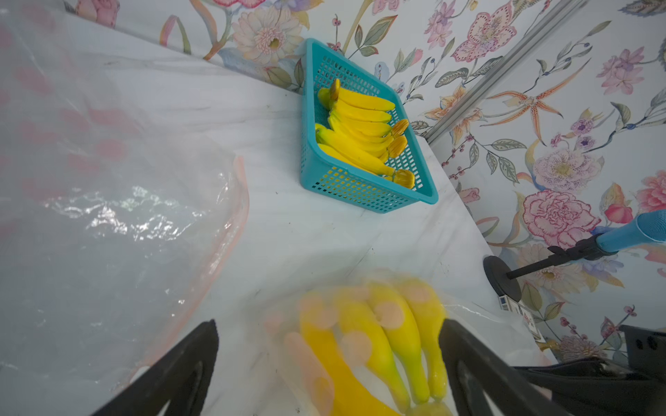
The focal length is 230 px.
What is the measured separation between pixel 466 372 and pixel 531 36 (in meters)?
0.910

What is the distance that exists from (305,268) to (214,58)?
1.447 ft

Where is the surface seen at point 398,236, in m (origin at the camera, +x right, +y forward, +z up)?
(0.138, 0.471, -0.065)

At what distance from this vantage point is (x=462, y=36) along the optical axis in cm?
60.6

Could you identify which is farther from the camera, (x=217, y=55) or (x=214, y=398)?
(x=217, y=55)

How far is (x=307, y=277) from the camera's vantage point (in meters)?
0.321

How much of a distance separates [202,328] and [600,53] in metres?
0.928

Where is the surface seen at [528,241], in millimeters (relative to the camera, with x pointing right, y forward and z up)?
(558, 657, -102)

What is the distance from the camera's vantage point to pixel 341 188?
38.6 cm

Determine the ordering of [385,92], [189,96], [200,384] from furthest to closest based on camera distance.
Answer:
[385,92]
[189,96]
[200,384]

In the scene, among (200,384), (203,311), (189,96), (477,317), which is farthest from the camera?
(477,317)

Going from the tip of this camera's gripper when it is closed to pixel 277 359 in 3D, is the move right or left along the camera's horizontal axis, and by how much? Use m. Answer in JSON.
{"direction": "left", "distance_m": 0.057}

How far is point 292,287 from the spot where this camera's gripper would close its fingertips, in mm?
220

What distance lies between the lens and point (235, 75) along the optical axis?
0.467 meters

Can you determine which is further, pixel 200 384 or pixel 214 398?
pixel 214 398

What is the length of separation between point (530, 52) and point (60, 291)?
3.430 ft

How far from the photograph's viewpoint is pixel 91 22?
0.381 metres

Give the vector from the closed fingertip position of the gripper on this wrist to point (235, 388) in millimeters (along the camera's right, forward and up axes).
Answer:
(-91, 128, -116)

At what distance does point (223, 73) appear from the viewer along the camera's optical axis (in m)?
0.452

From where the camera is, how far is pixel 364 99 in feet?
1.787

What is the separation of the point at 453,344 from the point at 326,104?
1.698ft

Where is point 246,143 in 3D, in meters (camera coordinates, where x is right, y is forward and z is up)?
(-0.139, 0.390, 0.093)

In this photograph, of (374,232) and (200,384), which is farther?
(374,232)

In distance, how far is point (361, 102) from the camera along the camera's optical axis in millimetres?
546

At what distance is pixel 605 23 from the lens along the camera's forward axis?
0.558m

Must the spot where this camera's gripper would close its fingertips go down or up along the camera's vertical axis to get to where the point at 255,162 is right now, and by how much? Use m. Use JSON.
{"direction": "up", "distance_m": 0.111}

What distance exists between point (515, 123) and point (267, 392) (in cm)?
86.4
